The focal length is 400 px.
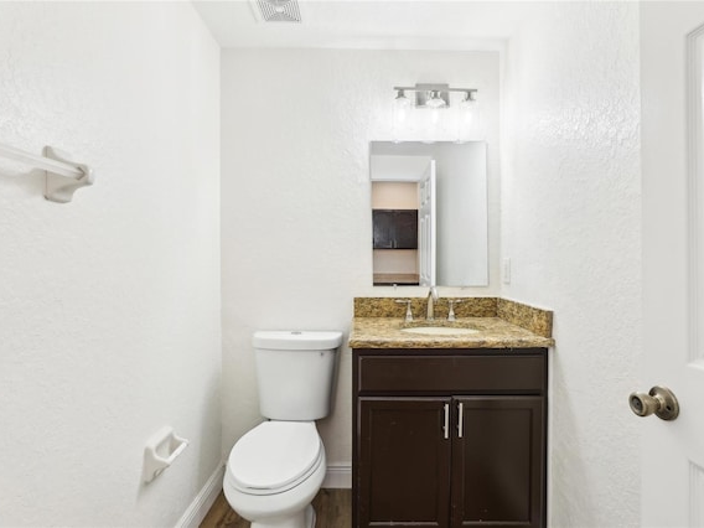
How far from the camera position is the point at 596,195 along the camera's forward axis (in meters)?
1.22

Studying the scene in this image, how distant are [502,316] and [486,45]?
4.66 feet

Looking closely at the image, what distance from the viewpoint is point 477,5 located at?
1762 millimetres

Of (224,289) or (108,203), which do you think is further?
(224,289)

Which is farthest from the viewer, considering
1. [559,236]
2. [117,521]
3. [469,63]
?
[469,63]

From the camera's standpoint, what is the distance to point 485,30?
1952 millimetres

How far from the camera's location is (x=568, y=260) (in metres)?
1.40

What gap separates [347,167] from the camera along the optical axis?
2146mm

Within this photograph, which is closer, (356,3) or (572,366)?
(572,366)

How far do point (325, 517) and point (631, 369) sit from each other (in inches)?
58.7

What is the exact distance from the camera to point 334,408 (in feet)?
7.08

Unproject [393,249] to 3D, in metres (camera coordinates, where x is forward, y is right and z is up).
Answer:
(2.16, 0.23, 0.08)

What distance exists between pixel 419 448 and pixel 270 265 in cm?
117

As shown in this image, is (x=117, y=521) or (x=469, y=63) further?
(x=469, y=63)

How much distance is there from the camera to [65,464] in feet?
3.29

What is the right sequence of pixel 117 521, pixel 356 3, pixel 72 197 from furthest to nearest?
pixel 356 3 > pixel 117 521 > pixel 72 197

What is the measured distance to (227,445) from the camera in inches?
86.0

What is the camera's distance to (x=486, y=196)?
2156mm

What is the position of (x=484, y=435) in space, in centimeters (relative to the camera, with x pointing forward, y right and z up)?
(156, 52, -67)

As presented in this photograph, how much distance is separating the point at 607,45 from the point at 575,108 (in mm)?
213

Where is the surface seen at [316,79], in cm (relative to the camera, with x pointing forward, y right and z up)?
(214, -19, 98)

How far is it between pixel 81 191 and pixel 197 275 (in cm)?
82

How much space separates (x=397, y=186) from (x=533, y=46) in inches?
34.3
